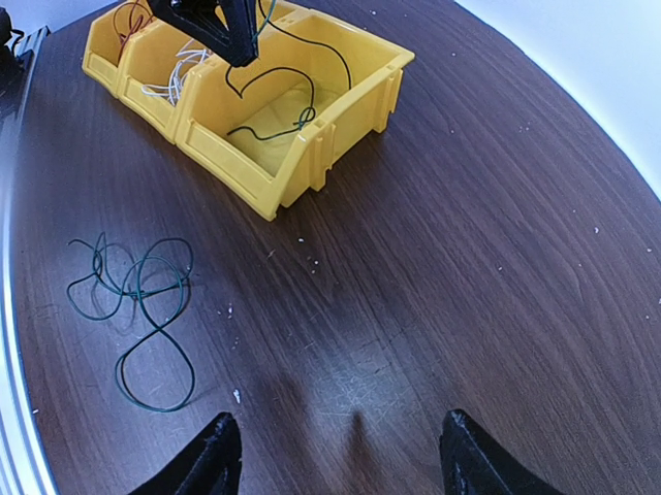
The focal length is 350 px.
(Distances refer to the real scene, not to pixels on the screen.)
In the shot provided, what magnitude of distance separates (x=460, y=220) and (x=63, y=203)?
376mm

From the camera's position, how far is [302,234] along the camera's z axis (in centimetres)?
27.1

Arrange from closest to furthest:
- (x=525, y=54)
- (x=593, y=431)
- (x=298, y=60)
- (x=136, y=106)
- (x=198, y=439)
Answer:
(x=198, y=439), (x=593, y=431), (x=136, y=106), (x=298, y=60), (x=525, y=54)

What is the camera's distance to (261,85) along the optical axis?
0.302m

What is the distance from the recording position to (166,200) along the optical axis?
0.279 meters

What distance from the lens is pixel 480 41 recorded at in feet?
1.376

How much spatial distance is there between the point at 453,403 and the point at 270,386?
0.128 m

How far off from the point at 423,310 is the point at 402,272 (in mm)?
33

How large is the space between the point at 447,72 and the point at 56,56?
0.616m

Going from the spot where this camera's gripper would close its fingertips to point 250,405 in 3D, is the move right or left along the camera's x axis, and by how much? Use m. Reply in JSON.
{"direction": "left", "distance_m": 0.059}

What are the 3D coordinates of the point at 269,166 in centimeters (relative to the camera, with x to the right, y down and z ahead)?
(-5.8, -6.8, 29.5)

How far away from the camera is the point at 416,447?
0.205 m

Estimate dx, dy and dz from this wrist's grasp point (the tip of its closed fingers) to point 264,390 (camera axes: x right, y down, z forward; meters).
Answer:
(-0.049, 0.043, 0.127)

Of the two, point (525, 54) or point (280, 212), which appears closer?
point (280, 212)

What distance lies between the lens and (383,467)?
199mm

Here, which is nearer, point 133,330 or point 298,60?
point 133,330

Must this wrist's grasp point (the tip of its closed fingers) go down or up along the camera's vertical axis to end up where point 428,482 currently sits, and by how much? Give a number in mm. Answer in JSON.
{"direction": "down", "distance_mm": 106}

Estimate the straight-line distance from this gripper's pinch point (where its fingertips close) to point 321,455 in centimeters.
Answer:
13.8

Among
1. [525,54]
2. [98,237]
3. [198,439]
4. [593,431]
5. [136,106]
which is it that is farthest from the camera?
[525,54]

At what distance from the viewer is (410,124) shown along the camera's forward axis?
32.9cm

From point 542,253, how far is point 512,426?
0.150 meters

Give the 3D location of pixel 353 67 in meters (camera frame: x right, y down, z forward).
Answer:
(0.017, -0.171, 0.307)

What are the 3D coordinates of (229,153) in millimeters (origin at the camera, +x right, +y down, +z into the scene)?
(-79, -69, 247)

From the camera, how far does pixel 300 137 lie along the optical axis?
216mm

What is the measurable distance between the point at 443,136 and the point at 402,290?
16.7 cm

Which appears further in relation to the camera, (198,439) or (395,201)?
(395,201)

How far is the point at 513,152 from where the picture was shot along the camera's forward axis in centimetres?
32.3
